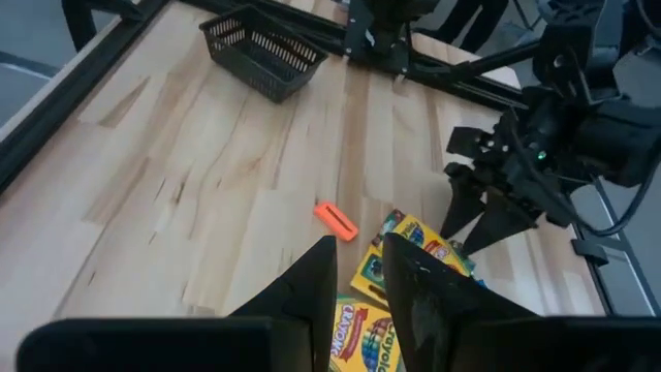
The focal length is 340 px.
Input: Going sideways, which direction moves the gripper away from the orange eraser: right or left?
Output: right
Input: Given a maximum fingertip travel of 500 mm, is the box at column 366, row 350 out of reach of the gripper? (Y/N)
Output: N
Input: As seen in the frame, should the orange eraser be carried up or down to reach the box at column 366, row 350?
Output: down
